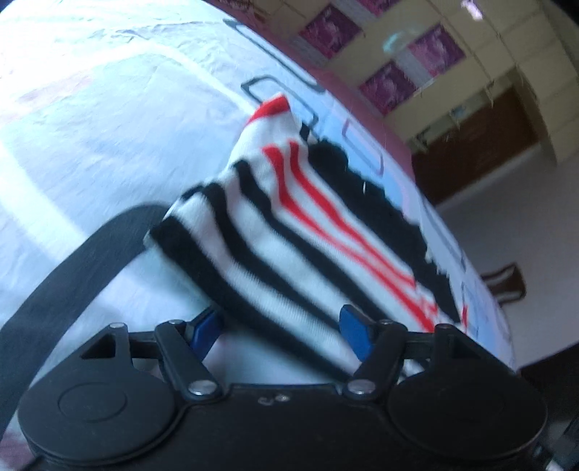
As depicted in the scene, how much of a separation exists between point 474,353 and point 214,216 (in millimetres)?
134

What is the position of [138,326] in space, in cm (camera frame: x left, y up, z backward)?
(6.9, -3.8, -11.0)

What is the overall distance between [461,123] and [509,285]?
185.8 cm

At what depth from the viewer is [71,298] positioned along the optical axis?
95mm

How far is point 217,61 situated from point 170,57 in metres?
0.073

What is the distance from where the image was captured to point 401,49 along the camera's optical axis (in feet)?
5.708

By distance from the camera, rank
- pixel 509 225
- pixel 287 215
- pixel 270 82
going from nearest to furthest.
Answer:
pixel 287 215 → pixel 270 82 → pixel 509 225

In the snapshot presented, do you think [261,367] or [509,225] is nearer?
[261,367]

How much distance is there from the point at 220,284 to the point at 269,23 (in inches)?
104.66

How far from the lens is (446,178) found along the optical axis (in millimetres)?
2943

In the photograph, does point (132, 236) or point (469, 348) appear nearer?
point (469, 348)

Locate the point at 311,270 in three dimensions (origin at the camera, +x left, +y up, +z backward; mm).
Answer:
(-18, -17, -184)

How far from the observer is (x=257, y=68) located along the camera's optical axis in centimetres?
33.7

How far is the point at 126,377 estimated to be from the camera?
0.183ft

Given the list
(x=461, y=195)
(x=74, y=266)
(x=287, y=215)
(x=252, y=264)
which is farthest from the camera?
(x=461, y=195)

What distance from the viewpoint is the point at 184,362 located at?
0.069 m

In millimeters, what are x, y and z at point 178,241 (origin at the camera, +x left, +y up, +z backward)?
(51, 2, -123)

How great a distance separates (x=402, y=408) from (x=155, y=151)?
0.640 ft

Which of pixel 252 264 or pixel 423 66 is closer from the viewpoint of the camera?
pixel 252 264

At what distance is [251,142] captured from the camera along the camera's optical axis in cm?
21.3

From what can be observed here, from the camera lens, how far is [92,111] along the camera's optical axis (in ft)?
0.459

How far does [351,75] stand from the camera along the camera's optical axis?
2.060m

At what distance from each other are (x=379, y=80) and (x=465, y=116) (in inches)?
47.25
